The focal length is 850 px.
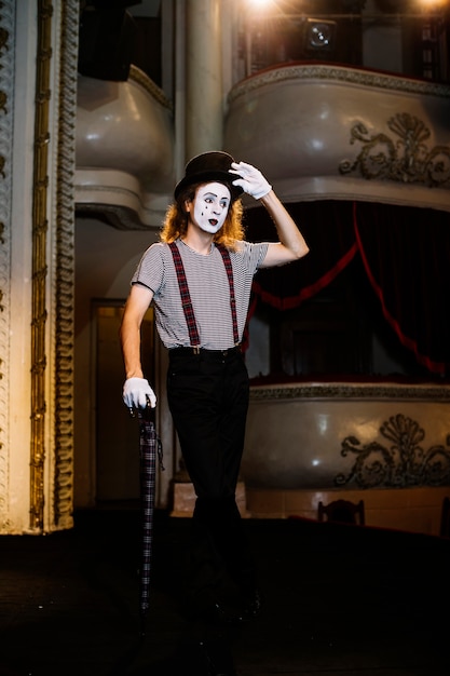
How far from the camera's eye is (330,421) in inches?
298

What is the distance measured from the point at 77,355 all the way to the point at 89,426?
0.73 m

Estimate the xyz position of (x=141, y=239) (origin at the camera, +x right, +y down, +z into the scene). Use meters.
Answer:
(-0.87, -1.03, 8.87)

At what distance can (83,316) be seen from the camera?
28.8ft

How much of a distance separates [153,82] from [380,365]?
3.81m

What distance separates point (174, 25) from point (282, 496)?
5.01 metres

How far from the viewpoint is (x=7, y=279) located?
5086 millimetres

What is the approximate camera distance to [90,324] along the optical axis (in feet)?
28.9

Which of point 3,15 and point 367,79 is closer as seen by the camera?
point 3,15

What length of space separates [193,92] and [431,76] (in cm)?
278

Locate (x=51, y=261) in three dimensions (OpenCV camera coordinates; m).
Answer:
(-1.08, -0.47, 5.27)

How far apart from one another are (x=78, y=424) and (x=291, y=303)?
2612 millimetres

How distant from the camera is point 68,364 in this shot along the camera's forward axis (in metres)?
5.39

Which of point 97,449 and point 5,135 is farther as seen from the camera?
point 97,449

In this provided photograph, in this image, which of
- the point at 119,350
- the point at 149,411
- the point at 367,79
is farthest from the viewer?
the point at 119,350

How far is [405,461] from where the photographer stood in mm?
7672

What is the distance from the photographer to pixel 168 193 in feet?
28.6

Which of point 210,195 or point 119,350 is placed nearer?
point 210,195

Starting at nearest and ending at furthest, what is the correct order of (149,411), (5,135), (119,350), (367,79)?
1. (149,411)
2. (5,135)
3. (367,79)
4. (119,350)

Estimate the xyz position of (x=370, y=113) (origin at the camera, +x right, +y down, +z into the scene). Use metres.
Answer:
(1.38, -2.12, 8.03)

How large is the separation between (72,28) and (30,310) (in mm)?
1962

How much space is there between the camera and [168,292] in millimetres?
2863

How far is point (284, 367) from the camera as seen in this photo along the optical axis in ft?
29.3
